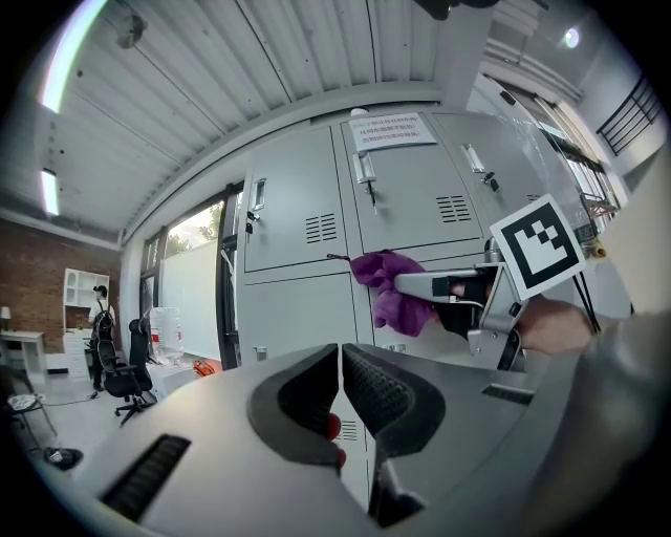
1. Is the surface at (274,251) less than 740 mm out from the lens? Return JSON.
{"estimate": true}
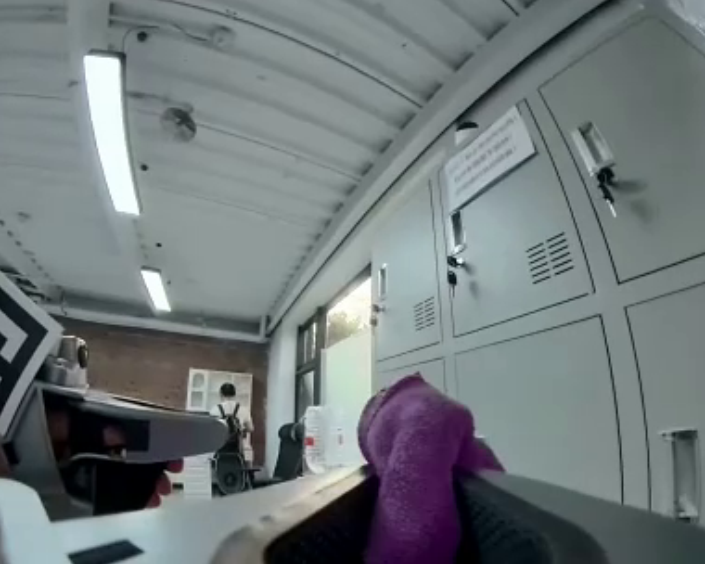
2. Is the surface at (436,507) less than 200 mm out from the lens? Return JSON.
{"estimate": true}
